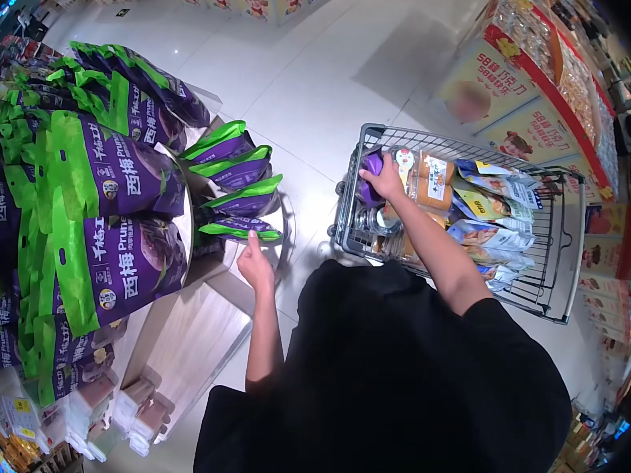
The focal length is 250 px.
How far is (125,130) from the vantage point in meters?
0.348

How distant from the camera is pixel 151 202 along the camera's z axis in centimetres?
34.0

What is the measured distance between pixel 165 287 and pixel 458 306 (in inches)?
19.29

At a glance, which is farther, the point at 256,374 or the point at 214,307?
the point at 214,307

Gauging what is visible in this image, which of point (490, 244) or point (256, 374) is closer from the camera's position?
point (256, 374)

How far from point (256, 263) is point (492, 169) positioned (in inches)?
26.80

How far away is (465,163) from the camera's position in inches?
25.36

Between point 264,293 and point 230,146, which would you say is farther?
point 230,146

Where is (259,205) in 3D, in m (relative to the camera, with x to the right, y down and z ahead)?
(-0.142, -0.081, 0.616)

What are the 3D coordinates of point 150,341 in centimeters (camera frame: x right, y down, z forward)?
(-49.2, 31.7, 57.2)

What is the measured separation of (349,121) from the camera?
133.0 cm

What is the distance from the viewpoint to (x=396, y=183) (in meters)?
0.535

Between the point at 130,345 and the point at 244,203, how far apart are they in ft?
1.593

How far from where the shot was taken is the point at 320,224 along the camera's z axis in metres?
1.358

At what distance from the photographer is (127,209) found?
0.281m

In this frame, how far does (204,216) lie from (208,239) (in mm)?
84

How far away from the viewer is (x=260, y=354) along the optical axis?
1.358 feet

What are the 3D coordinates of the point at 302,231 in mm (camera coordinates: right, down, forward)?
(-71, -29, 1374)

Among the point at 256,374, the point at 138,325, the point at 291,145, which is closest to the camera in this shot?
the point at 256,374

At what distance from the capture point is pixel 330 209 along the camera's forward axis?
135.1cm

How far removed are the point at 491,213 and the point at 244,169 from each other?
0.688 metres

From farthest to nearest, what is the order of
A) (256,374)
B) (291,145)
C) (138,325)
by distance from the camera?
1. (291,145)
2. (138,325)
3. (256,374)

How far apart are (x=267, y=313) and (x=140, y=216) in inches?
11.56
